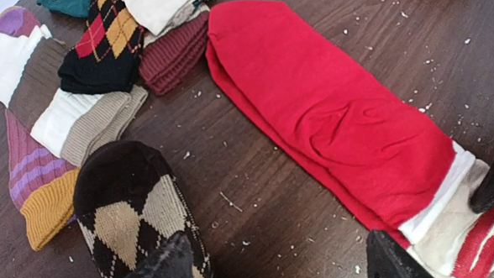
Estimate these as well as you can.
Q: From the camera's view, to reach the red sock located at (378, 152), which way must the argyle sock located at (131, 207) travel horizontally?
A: right
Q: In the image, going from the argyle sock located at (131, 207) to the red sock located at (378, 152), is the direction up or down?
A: up
